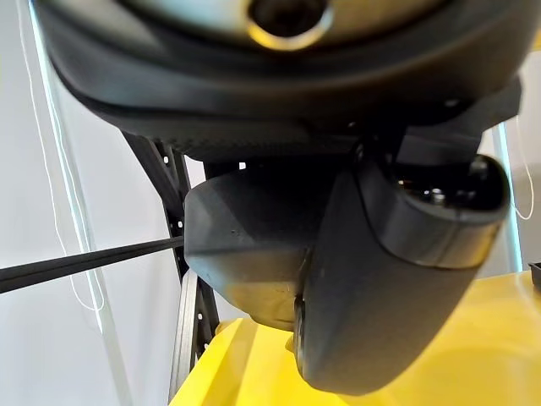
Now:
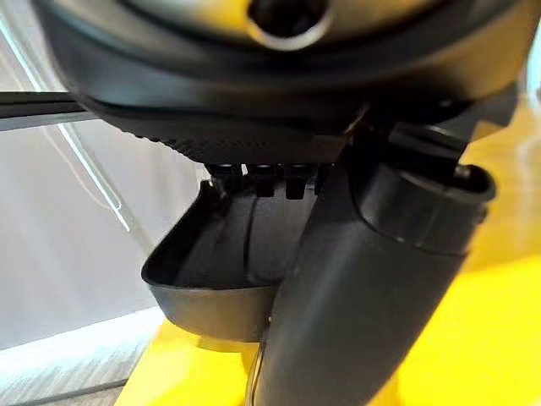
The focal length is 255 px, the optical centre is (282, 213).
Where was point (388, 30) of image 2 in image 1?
on the gripper
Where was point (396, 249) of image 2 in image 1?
on the gripper
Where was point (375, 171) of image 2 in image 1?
on the gripper
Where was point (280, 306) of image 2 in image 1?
on the gripper
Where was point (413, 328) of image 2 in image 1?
on the gripper
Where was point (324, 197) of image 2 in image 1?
on the gripper
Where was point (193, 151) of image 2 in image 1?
on the gripper
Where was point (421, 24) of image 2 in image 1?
on the gripper
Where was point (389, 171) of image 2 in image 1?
on the gripper
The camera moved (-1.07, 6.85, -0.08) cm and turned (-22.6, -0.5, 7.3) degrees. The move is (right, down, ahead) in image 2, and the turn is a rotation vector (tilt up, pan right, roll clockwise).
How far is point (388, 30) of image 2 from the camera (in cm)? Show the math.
In image 1: it moves with the camera, so can't triangulate
Depth by eye ≈ 4.4 cm
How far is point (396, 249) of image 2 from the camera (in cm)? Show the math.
In image 1: it moves with the camera, so can't triangulate
Depth by eye ≈ 5.4 cm
